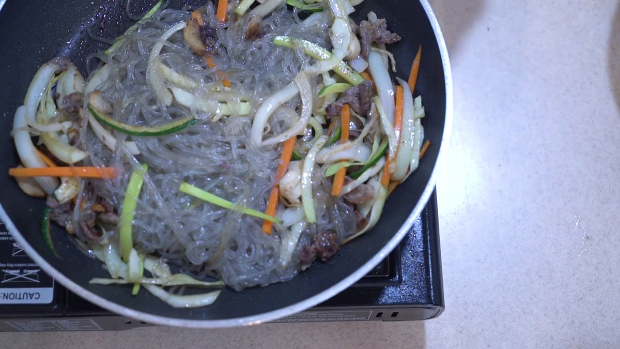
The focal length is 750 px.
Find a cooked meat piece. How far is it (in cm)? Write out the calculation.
Pixel: (354, 100)
Opposite edges: (327, 113), (372, 90)
Span in pixels = sqrt((372 - 327)^2 + (113 - 90)^2) = 51 px
Real span: about 3.0 cm
Depth = focal length * real span / span in pixels = 750 * 3.0 / 51 = 44.1 cm
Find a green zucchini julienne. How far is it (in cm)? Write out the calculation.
Pixel: (141, 129)
Opposite edges: (93, 115), (195, 123)
Span in pixels = sqrt((195 - 93)^2 + (123 - 115)^2) = 102 px
Real span: about 6.0 cm
Depth = focal length * real span / span in pixels = 750 * 6.0 / 102 = 44.1 cm
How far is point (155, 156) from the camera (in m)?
0.446
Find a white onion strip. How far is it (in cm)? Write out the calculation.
Pixel: (405, 133)
Opposite edges: (402, 179), (408, 84)
Span in pixels = sqrt((408 - 402)^2 + (179 - 84)^2) = 95 px
Real span: about 5.8 cm
Depth = focal length * real span / span in pixels = 750 * 5.8 / 95 = 45.8 cm
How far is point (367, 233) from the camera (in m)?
0.451
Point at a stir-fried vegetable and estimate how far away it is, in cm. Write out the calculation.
Pixel: (64, 172)
Opposite edges: (9, 171), (117, 172)
Span in pixels = sqrt((117 - 9)^2 + (172 - 171)^2) = 108 px
Real span: about 6.2 cm
Depth = focal length * real span / span in pixels = 750 * 6.2 / 108 = 43.1 cm
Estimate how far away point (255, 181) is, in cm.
45.1
